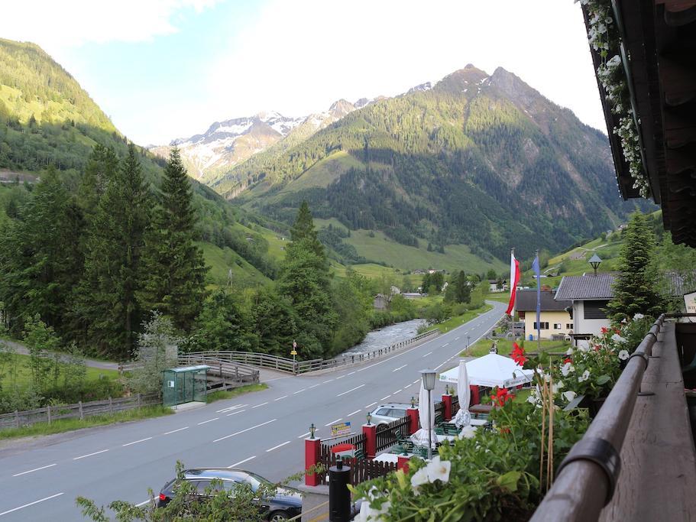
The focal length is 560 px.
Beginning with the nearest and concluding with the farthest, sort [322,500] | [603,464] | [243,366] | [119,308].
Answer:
[603,464] → [322,500] → [243,366] → [119,308]

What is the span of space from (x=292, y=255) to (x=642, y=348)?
5082cm

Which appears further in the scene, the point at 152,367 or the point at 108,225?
the point at 108,225

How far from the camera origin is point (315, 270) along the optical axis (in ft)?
169

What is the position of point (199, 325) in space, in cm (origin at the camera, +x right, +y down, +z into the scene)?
(-1153, 500, 4343)

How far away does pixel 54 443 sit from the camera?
21475 millimetres

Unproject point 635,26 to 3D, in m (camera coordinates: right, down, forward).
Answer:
(1.47, -1.20, 2.84)

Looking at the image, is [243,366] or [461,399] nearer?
[461,399]

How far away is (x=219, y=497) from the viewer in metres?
8.50

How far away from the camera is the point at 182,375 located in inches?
1150

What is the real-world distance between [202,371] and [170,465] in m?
12.5

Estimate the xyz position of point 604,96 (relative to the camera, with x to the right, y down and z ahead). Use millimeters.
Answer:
(2791, -1785, 6027)

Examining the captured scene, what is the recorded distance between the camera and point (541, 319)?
58760 millimetres

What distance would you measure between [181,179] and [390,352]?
2481 cm

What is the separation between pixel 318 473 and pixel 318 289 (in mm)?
38126

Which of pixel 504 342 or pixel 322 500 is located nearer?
pixel 322 500

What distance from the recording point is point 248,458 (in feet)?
61.1

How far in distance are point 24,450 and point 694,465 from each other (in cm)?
2351

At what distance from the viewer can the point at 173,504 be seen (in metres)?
8.46

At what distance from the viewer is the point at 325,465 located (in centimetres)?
1428

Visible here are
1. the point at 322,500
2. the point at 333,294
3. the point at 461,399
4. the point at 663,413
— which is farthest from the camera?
the point at 333,294

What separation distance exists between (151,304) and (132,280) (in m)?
3.27

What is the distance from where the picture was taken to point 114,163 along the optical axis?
52072 millimetres
